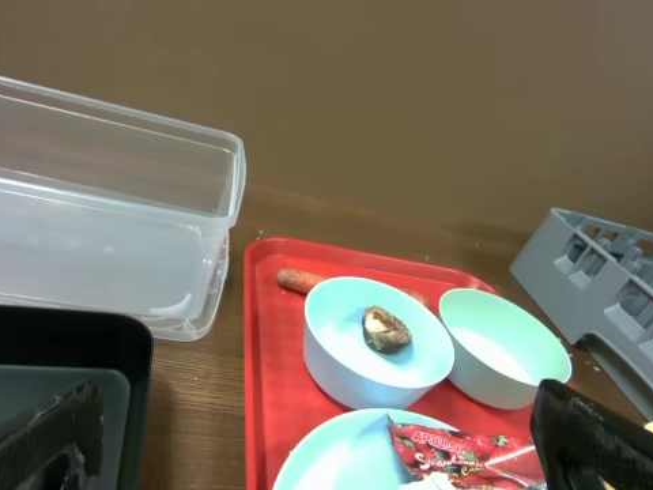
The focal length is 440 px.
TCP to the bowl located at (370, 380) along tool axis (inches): 6
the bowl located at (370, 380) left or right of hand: right
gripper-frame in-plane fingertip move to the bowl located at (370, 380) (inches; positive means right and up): (1, -5)
